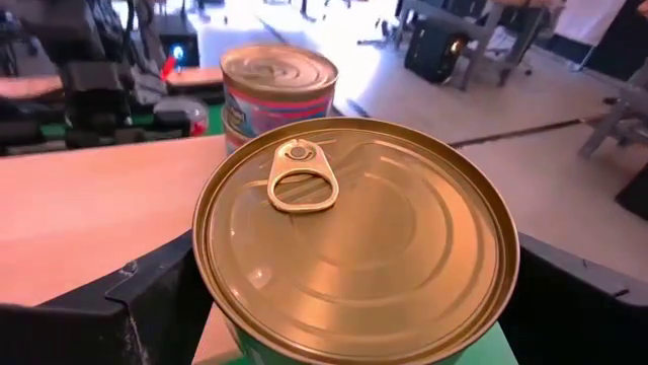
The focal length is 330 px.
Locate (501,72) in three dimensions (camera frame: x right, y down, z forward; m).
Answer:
(2.027, -1.262, 3.700)

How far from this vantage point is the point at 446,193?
0.097 m

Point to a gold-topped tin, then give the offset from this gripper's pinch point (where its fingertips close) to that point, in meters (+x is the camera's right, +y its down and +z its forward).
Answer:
[353,238], offset (-0.003, -0.004, -0.023)

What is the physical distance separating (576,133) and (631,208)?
101.4 cm

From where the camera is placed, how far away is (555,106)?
10.508 ft

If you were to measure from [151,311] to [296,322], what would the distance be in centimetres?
3.0

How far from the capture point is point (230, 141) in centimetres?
25.3

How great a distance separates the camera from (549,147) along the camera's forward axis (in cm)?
258.2

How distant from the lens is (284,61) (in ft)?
0.813

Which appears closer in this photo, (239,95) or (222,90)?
(239,95)

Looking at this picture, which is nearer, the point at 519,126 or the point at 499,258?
the point at 499,258

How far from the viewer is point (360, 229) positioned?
0.088 meters

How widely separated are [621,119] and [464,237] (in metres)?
3.288

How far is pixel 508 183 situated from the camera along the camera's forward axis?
213.1 centimetres

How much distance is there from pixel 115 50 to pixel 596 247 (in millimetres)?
2275

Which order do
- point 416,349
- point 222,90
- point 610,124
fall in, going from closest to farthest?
point 416,349 < point 222,90 < point 610,124

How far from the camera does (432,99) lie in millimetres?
2935

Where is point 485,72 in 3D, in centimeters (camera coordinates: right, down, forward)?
(183.0, -125.3, 367.8)
